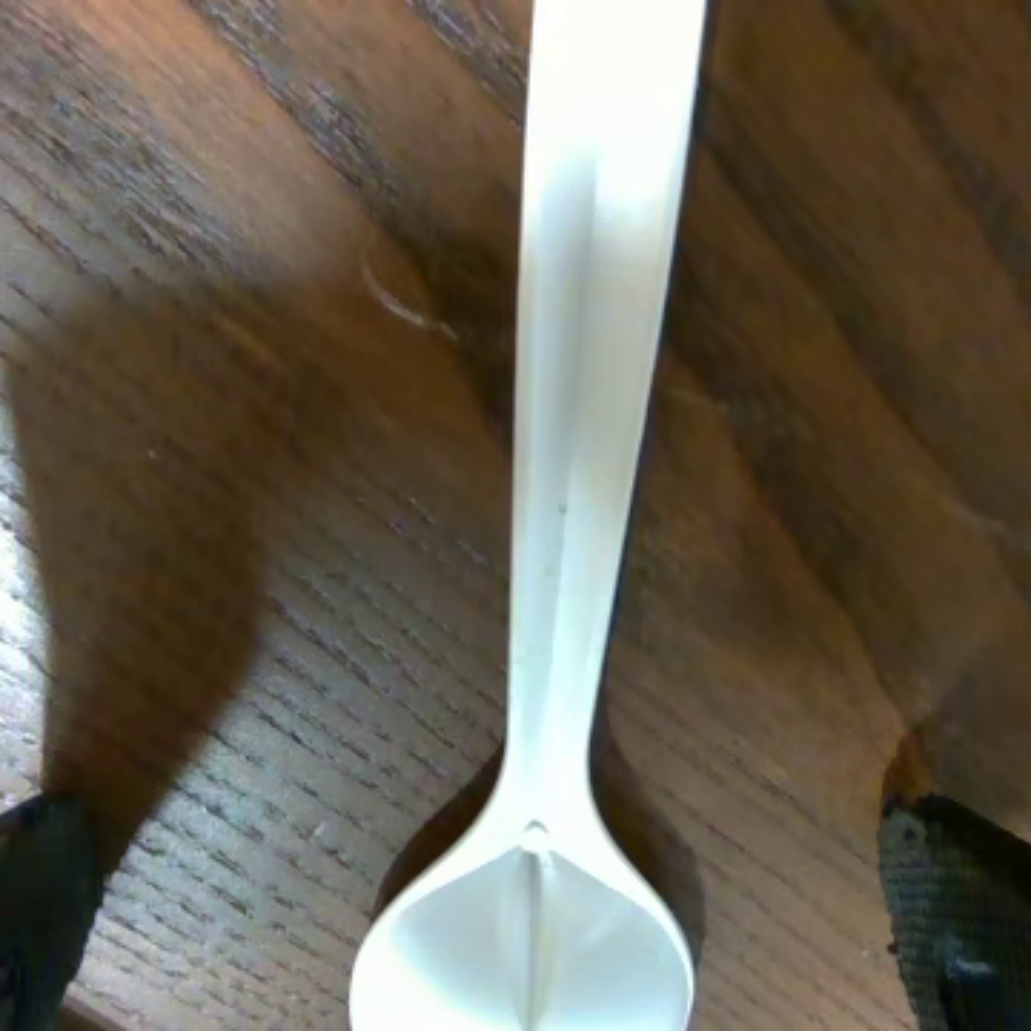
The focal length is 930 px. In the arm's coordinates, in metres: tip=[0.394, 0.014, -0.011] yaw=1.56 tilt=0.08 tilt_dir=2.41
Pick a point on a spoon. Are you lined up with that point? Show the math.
Spoon: pixel (525, 940)
Going straight down, the gripper lands at: (470, 845)
Offset right in the picture ≈ 0.006 m
Offset up in the picture ≈ -0.011 m
Picture right, in the arm's axes = (cos(yaw), sin(yaw)) = (cos(1.56), sin(1.56)) = (0.011, 1.000)
Picture up, in the arm's axes = (-sin(yaw), cos(yaw)) = (-1.000, 0.011)
Move = offset right · picture right + offset up · picture up = 0.006 · (0.011, 1.000) + (-0.011) · (-1.000, 0.011) = (0.011, 0.006) m
New position = tip + move = (0.394, 0.014) + (0.011, 0.006) = (0.405, 0.020) m
Length of the move = √(0.011² + 0.006²) = 0.013 m
Lined up (within 0.02 m)? 0.013 < 0.02, so yes
